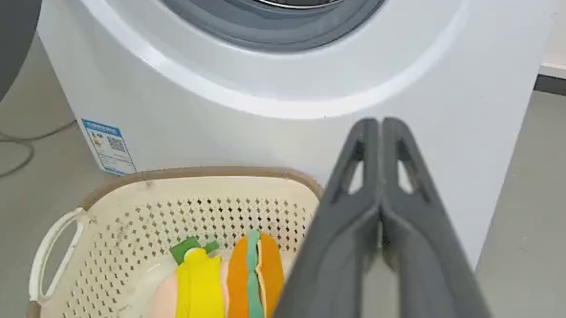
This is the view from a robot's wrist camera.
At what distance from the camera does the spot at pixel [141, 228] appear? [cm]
Maybe 67.6 cm.
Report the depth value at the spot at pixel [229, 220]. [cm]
It's roughly 67.1 cm from the lens.
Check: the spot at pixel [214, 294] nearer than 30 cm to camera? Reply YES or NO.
NO.
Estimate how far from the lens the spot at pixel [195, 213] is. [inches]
I'd estimate 26.4 in.
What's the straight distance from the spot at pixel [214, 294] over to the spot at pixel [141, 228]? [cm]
It's about 15.4 cm.
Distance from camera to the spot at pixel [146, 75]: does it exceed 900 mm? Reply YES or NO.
NO.
